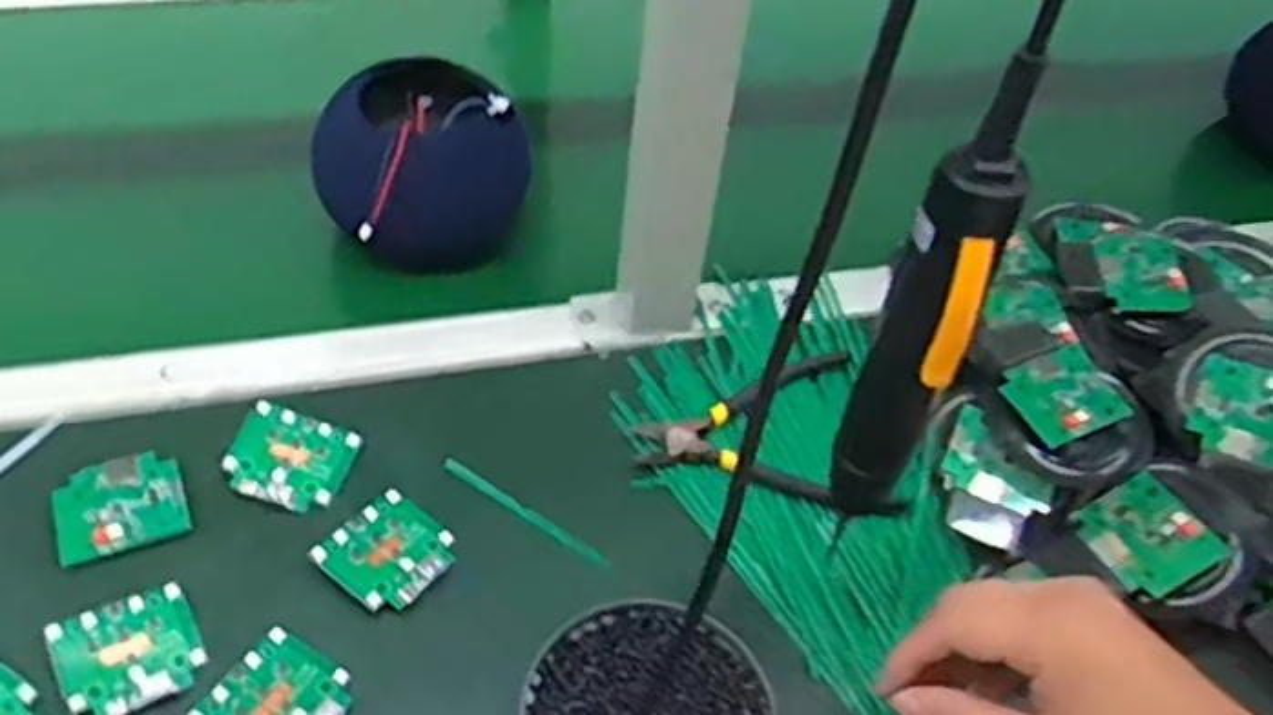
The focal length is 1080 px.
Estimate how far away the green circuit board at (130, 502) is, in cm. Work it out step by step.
Opposite edges: (52, 522), (183, 484)
Physical span: about 6.9 cm
Span in pixels = sqrt((183 - 52)^2 + (522 - 484)^2) = 136 px
Depth = focal length * physical span / span in pixels = 1080 * 6.9 / 136 = 54.8 cm
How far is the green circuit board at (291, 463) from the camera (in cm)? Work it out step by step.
Opposite edges: (232, 440), (345, 479)
Physical span: about 6.4 cm
Span in pixels = sqrt((345 - 232)^2 + (479 - 440)^2) = 120 px
Depth = focal length * physical span / span in pixels = 1080 * 6.4 / 120 = 57.6 cm
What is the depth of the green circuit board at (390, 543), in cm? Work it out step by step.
Opposite edges: (345, 592), (426, 512)
Physical span: about 5.7 cm
Span in pixels = sqrt((426 - 345)^2 + (592 - 512)^2) = 114 px
Depth = focal length * physical span / span in pixels = 1080 * 5.7 / 114 = 54.0 cm
